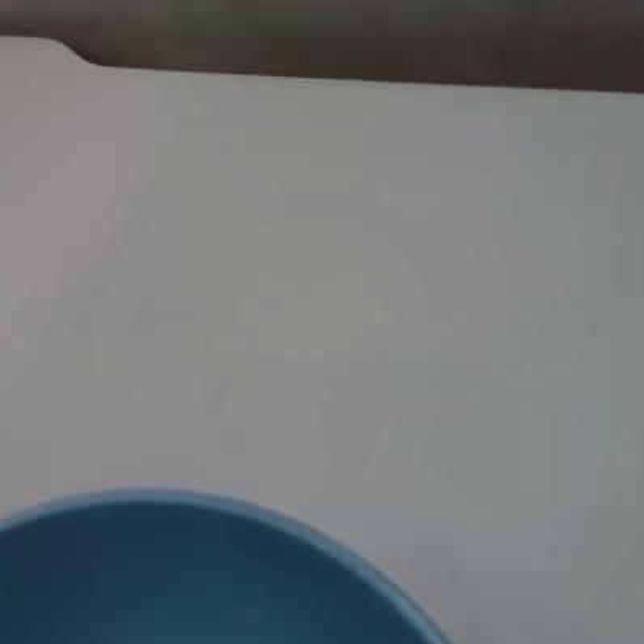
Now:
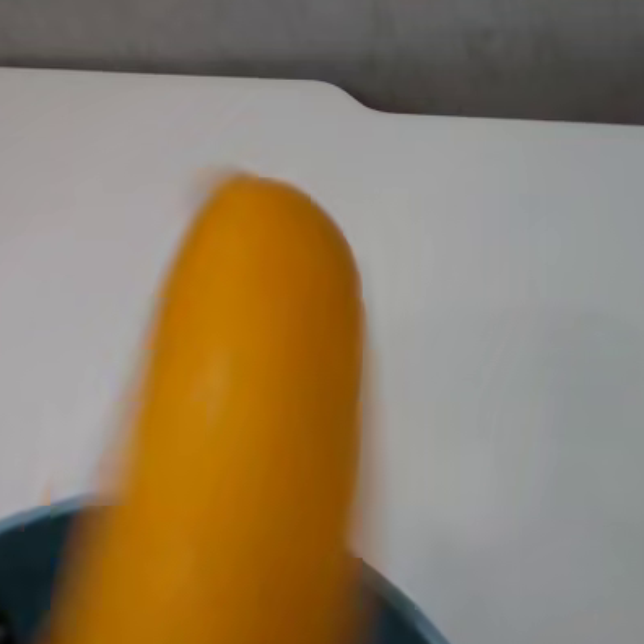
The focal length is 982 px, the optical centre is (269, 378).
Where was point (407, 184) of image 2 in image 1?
[115, 126]
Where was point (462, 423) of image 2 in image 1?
[140, 325]
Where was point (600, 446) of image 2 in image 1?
[254, 337]
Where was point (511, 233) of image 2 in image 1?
[201, 166]
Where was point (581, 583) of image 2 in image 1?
[223, 449]
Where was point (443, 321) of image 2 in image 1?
[133, 241]
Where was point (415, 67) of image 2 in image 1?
[133, 25]
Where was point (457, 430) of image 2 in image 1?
[135, 331]
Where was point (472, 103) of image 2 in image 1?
[188, 62]
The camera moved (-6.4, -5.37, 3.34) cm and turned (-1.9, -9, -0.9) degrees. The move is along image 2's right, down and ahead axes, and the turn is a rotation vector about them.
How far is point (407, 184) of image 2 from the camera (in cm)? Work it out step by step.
Same point in image 1: (115, 126)
Lens distortion: small
Without the rotation = (115, 126) rotated by (1.9, 9, 0.9) degrees = (274, 93)
Disparity in x = 274 − 407 = -133 px
Pixels from centre = 274 − 269 = 5 px
Depth = (focal length × move right − pixels from centre × move ahead) ÷ disparity = (982 × (-6.4) − 5 × 3.34) ÷ (-133) = (-6284.8 − 16.7) ÷ (-133) = -6301.5 ÷ (-133) = 47.4 cm
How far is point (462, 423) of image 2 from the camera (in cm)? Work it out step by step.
Same point in image 1: (140, 325)
Lens distortion: small
Without the rotation = (140, 325) rotated by (1.9, 9, 0.9) degrees = (296, 292)
Disparity in x = 296 − 462 = -166 px
Pixels from centre = 296 − 269 = 27 px
Depth = (focal length × move right − pixels from centre × move ahead) ÷ disparity = (982 × (-6.4) − 27 × 3.34) ÷ (-166) = (-6284.8 − 90.18) ÷ (-166) = -6374.98 ÷ (-166) = 38.4 cm
